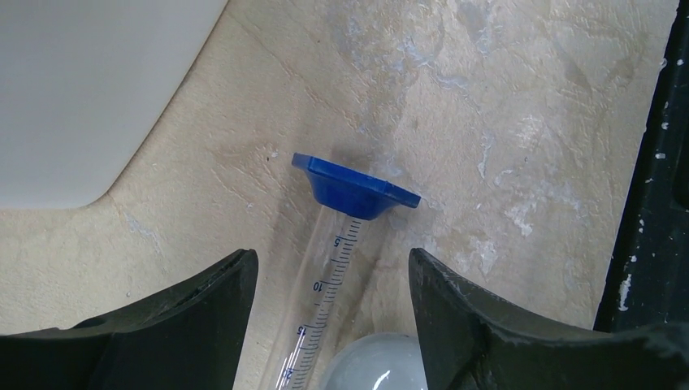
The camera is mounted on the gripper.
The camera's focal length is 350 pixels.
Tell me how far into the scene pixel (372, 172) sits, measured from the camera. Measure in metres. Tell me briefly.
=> Pixel (372, 172) has a depth from the camera of 0.178 m.
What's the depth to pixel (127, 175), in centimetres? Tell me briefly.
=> From the viewpoint of this photo, pixel (127, 175) is 18.9 cm away.
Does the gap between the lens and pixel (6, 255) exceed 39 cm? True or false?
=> false
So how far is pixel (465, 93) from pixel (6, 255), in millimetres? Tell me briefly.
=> The vector from pixel (465, 93) to pixel (6, 255) has a length of 263 mm.
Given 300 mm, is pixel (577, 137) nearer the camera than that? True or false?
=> true
